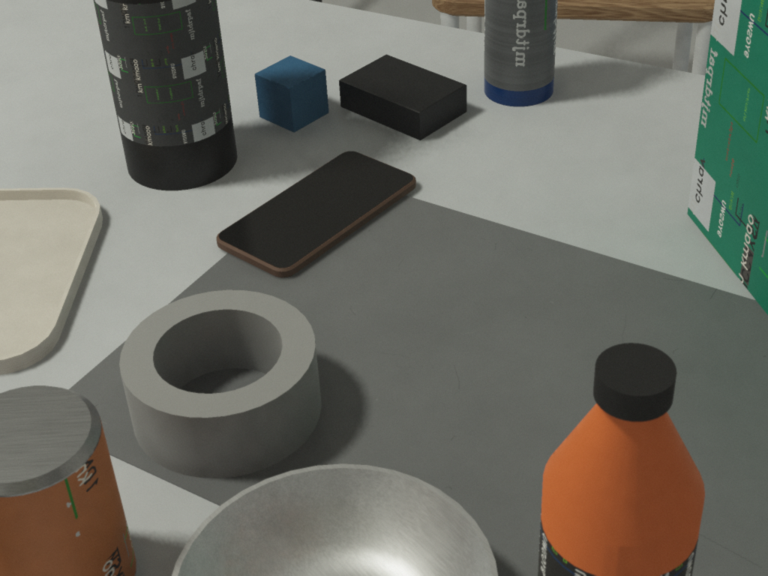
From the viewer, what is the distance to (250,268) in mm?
866

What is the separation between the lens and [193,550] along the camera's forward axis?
614 millimetres

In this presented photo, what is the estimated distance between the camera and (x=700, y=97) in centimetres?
103.0

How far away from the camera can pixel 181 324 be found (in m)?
0.747

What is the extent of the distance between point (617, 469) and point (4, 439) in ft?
0.959

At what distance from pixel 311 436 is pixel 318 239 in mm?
191

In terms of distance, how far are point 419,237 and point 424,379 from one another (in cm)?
15.3

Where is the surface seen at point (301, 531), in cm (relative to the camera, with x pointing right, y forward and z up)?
(-4.3, 65.1, -12.9)

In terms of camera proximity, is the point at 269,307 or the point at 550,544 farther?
the point at 269,307

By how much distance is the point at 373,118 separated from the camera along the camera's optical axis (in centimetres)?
102.1

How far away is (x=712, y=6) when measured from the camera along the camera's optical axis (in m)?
1.772

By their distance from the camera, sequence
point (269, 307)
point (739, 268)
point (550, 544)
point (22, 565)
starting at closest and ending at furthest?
point (550, 544), point (22, 565), point (269, 307), point (739, 268)

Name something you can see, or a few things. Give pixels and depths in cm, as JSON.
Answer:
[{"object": "bottle", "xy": [623, 478], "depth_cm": 46.6}]

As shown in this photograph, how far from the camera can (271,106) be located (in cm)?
101.6

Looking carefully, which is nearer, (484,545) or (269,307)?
(484,545)

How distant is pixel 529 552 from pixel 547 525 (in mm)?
160

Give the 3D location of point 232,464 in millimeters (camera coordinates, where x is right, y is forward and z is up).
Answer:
(-86, 700, -101)

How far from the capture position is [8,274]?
0.869 m
